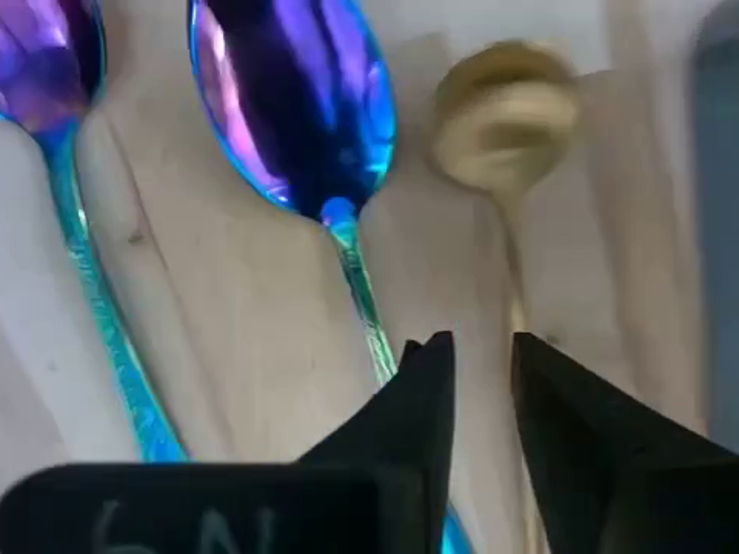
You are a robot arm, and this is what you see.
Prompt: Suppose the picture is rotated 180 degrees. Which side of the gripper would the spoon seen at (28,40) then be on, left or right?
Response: right

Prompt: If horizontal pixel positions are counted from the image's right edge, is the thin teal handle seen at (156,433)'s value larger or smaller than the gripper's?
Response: larger

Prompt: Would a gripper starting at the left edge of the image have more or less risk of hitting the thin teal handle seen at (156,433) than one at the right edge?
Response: more

